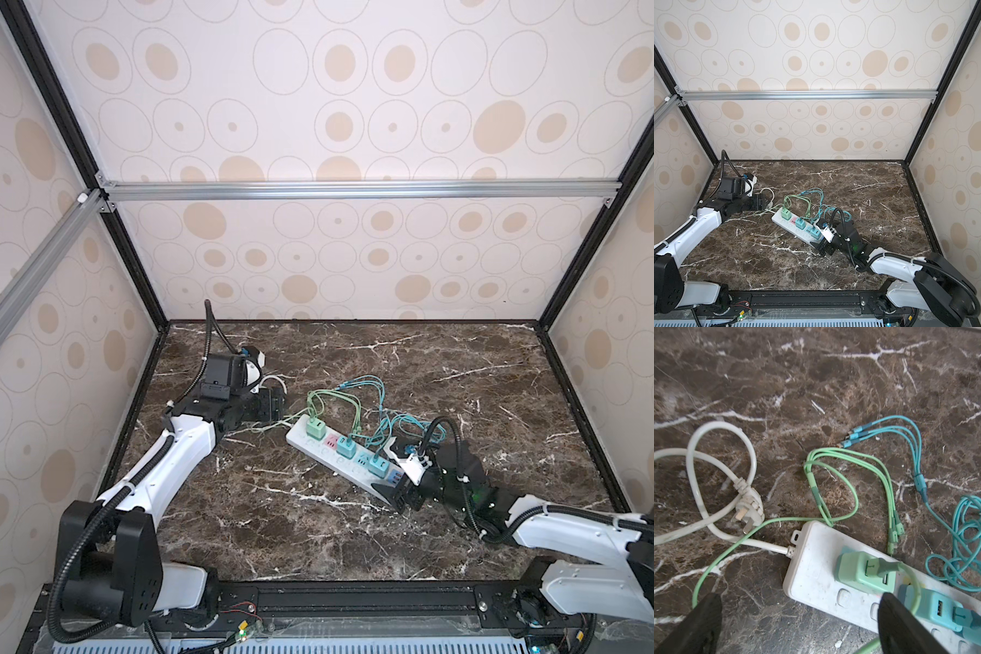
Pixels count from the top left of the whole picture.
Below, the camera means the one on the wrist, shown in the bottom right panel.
Could you tell me the side and height adjustment to line the gripper up with the teal plug near [938, 609] in centimetres?
13.7 right; 10.4 down

With a tolerance of 4 cm, is the gripper pointed at the mint green plug near [861, 571]?
No.

Which way, and how far, should the hand shift sideways to be centered on the white plug near [746, 507] in centimetres?
5.6 left

From the camera, how far is the white plug near [746, 507] in centimetres? Leave out the unit.
21.7

How far ahead of the fingertips is the teal plug near [938, 609], measured along the gripper's pointing direction in centimetres? Leave out the unit.
6.8

